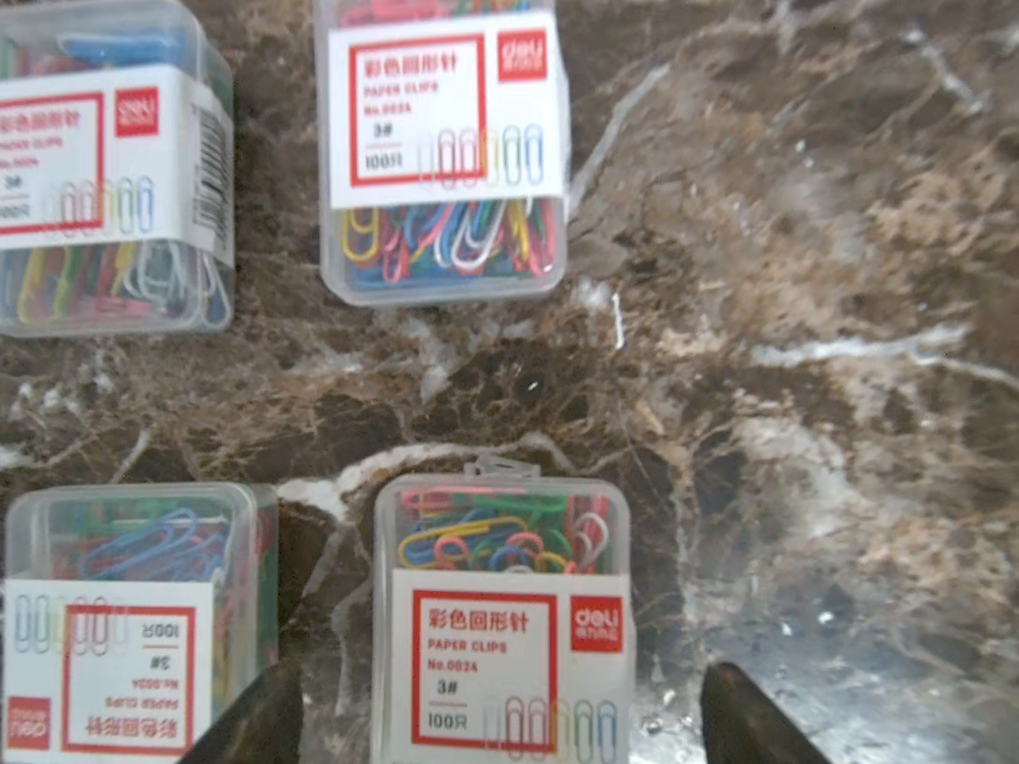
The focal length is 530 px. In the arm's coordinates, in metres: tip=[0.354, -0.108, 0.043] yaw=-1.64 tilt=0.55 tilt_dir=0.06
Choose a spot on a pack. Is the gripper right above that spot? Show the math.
Pack: pixel (502, 662)
Where the gripper would land: (503, 673)
Error right in the picture ≈ 0.001 m
Error up in the picture ≈ 0.001 m
Picture right, in the arm's axes = (cos(yaw), sin(yaw)) = (cos(-1.64), sin(-1.64)) = (-0.069, -0.998)
Picture up, in the arm's axes = (-sin(yaw), cos(yaw)) = (0.998, -0.069)
Move = error right * picture right + error up * picture up = 0.001 * (-0.069, -0.998) + 0.001 * (0.998, -0.069) = (0.001, -0.001) m
Goal = tip + move = (0.354, -0.108) + (0.001, -0.001) = (0.355, -0.109) m
Distance to move = sqrt(0.001^2 + (-0.001)^2) = 0.001 m
Lined up (within 0.02 m)? 0.001 < 0.02, so yes
